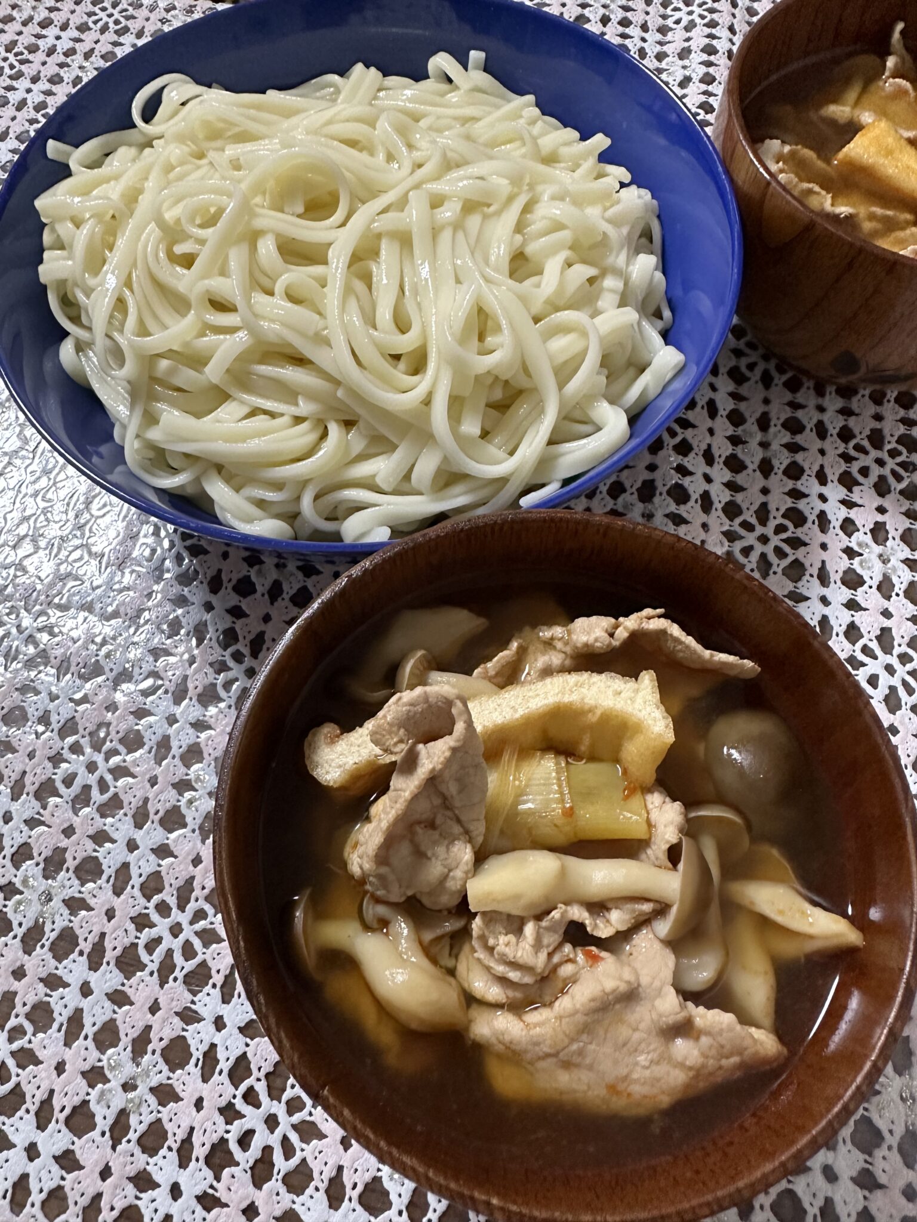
- Which is closer: the surface at column 555, row 105, the shimeji mushroom near column 591, row 883?
- The shimeji mushroom near column 591, row 883.
- the depth at the cooked udon noodle? A rough figure will do.
- 11 inches.
- Report the depth value at the sliced leek near column 559, row 802. A rough figure will do.
- 9 inches.
- How far does the camera sit from the fried tofu slice near column 526, row 726? A rough figure will do.
- 9 inches.
- Tell me how far into the scene the surface at column 804, row 885 sits, measured from the camera. A rough figure will do.
- 9 inches.
- Could you work out the distance between the fried tofu slice near column 526, row 726 and the surface at column 255, row 399? A rough figure will do.
- 5 inches.
- Quick check: how far is the sliced leek near column 559, row 802 from the cooked udon noodle near column 354, row 297? A rough figure will do.
- 5 inches.
- is the mushroom cap near column 688, row 895 behind the surface at column 255, row 399 depth-wise
(yes/no)
- No.
